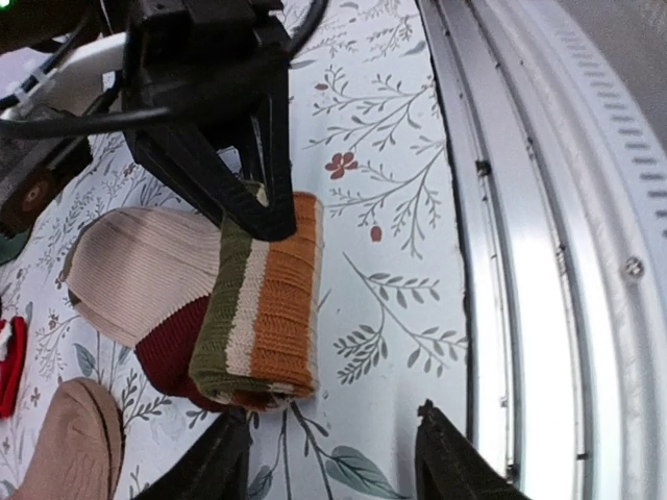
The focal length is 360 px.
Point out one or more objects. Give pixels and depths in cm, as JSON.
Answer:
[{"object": "metal rail", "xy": [521, 260], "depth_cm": 13.5}]

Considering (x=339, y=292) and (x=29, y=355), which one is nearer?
(x=339, y=292)

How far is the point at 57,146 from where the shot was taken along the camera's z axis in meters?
0.101

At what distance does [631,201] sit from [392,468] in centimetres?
16.0

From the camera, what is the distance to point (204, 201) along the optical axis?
146 millimetres

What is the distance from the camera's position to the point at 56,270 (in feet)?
0.746

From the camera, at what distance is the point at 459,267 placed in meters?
0.142

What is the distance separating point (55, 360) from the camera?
0.599ft

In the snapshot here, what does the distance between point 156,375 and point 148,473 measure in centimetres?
5.9

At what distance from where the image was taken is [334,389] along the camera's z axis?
13.3 cm

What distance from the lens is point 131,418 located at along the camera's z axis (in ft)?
0.488

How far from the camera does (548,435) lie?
0.100 m

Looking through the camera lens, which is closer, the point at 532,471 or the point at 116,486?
the point at 532,471

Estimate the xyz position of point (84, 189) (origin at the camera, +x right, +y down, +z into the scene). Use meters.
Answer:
(-0.225, -0.051, 0.270)

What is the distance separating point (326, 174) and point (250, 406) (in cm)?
12.3

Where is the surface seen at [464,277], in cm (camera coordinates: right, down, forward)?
(5.5, 1.4, 14.0)

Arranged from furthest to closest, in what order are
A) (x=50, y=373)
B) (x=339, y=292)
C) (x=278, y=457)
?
1. (x=50, y=373)
2. (x=339, y=292)
3. (x=278, y=457)

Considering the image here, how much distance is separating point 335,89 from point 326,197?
0.306ft
